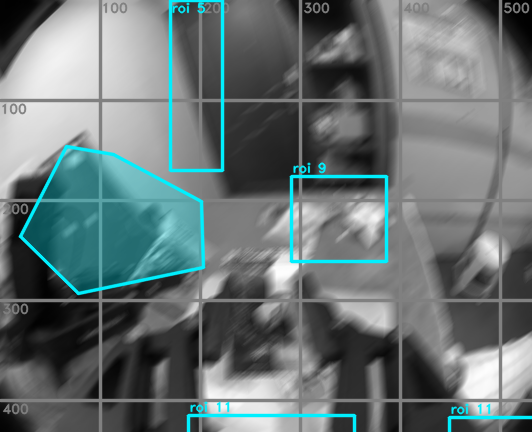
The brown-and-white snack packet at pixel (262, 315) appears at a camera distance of 4.3 inches.
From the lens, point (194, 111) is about 55.1 inches away.
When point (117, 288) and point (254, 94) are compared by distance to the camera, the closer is point (117, 288).
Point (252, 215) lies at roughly 25.1 inches from the camera.
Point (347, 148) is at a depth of 33.1 inches.
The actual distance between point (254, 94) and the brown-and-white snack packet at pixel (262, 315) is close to 60.7 inches.
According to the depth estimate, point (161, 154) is 45.6 inches from the camera.
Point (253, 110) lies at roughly 52.9 inches from the camera.
